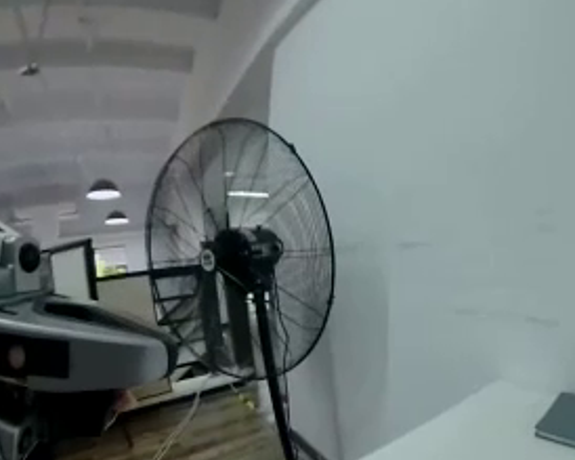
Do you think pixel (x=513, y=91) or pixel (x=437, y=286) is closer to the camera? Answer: pixel (x=513, y=91)
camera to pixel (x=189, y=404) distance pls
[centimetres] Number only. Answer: 245.2
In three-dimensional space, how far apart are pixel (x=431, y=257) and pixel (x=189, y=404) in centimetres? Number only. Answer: 245.9
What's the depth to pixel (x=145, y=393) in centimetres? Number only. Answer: 242.6
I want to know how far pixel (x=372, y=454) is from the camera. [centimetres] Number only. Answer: 35.9
